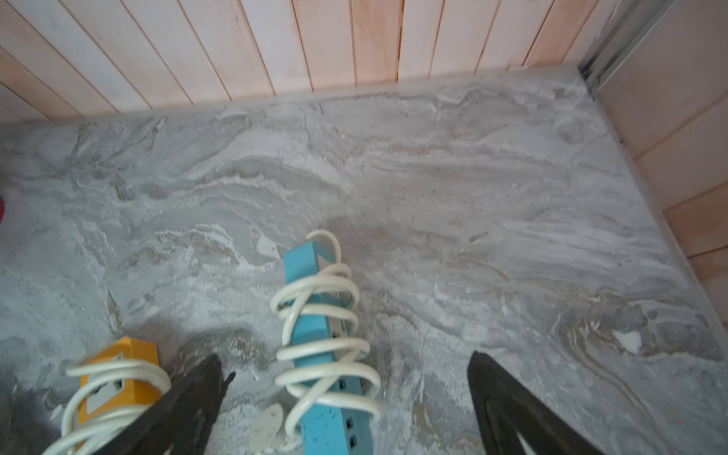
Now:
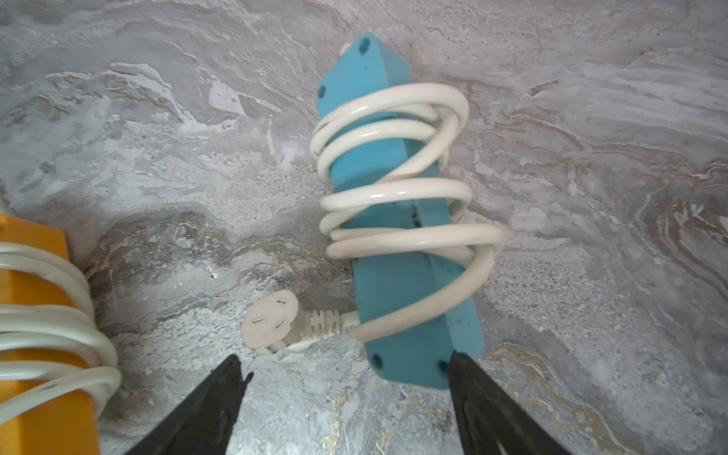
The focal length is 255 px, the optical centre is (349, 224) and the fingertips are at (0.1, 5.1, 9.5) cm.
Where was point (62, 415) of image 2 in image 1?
out of view
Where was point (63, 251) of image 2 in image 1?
[156, 360]
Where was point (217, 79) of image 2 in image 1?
[262, 234]
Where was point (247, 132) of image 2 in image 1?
[281, 270]
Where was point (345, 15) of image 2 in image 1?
[346, 190]
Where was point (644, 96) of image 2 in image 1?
[547, 242]
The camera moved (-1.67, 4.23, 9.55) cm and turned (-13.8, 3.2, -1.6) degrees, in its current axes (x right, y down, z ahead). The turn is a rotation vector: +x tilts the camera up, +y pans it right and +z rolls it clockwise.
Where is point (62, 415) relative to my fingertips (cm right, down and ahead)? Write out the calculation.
In image 1: out of view, so can't triangulate
Estimated depth: about 12.2 cm
Right of the camera: about -13.8 cm
Down from the camera: about 8.6 cm
From the fingertips = (right, down, depth) - fingertips = (-13.8, 8.6, 12.2) - (0.1, 5.1, 9.5) = (-13.9, 3.5, 2.7) cm
Would closing now pinch that exact spot? no
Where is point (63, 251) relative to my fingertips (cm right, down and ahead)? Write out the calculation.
In image 1: (156, 360)
Lens distortion: small
Without the rotation = (156, 360) rotated by (13.8, -3.2, 1.6) degrees = (149, 288)
Disparity in x = 149 - 63 = 86 px
Pixels from centre = 149 - 349 = -200 px
Depth = (focal length * move right - pixels from centre * move ahead) / disparity = (255 * (-1.67) - (-200) * 9.55) / 86 = (-425.85 - (-1910)) / 86 = 1484.15 / 86 = 17.3 cm
Right of the camera: about -19.5 cm
Down from the camera: about 1.7 cm
From the fingertips = (right, down, depth) - fingertips = (-19.5, 1.7, 17.3) - (0.1, 5.1, 9.5) = (-19.6, -3.4, 7.8) cm
Would closing now pinch that exact spot? no
